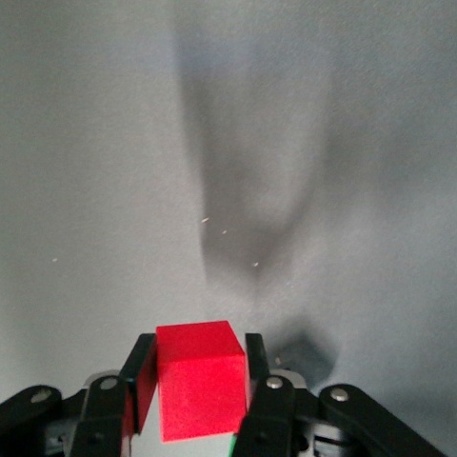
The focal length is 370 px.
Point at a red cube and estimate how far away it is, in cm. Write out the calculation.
Position in the image: (200, 356)
Edges: (199, 323), (204, 435)
Apparent size = √((204 − 199)² + (435 − 323)²) = 112 px
True size ≈ 4.4 cm
Depth = focal length × true size ÷ apparent size = 370 × 4.4 ÷ 112 = 14.5 cm
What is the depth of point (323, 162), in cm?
17.1
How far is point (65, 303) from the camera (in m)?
0.253
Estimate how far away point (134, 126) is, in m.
0.186
